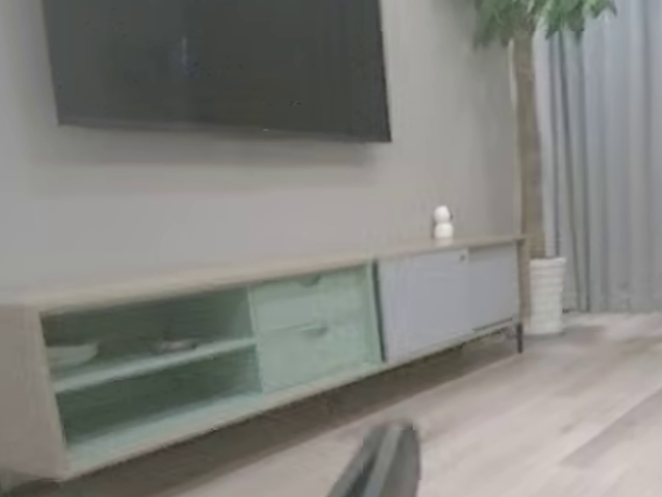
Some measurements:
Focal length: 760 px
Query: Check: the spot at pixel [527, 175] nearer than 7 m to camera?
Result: Yes.
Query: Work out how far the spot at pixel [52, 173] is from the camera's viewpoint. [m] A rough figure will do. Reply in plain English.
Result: Maybe 2.2 m.
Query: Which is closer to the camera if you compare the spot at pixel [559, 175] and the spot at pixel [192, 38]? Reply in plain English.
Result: The spot at pixel [192, 38].
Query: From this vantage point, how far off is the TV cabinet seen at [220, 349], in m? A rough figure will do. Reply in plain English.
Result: Around 2.1 m.
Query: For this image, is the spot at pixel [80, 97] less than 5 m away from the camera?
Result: Yes.
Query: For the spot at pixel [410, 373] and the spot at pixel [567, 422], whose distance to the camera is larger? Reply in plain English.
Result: The farther one is the spot at pixel [410, 373].
